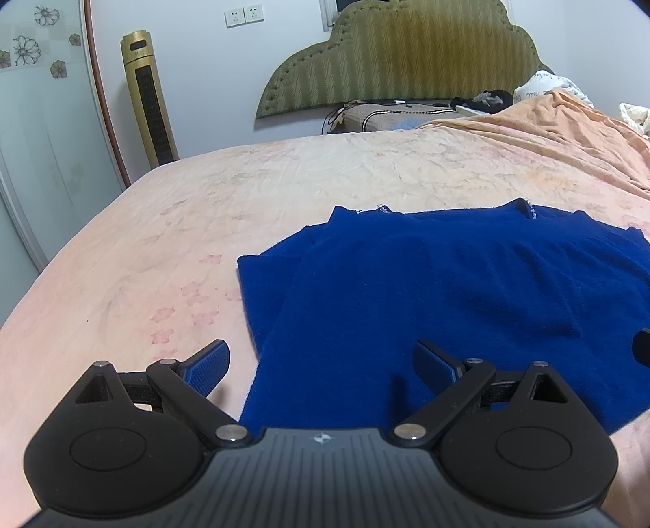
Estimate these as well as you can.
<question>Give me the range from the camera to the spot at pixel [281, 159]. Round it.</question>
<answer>0.53 m.</answer>
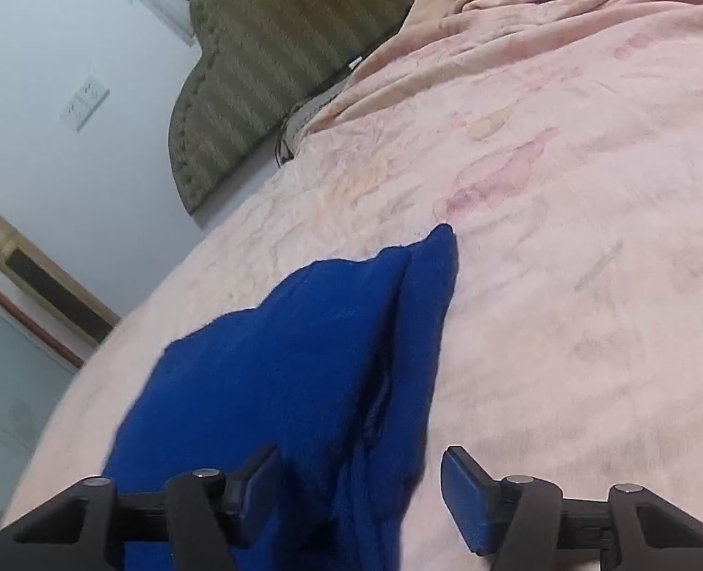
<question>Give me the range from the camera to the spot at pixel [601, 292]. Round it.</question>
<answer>0.16 m.</answer>
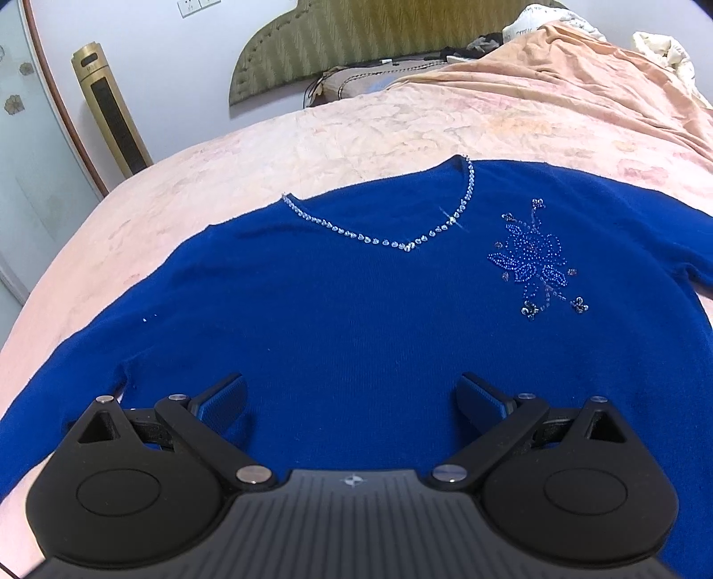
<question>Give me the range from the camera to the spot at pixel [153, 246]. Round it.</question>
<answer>0.34 m.</answer>
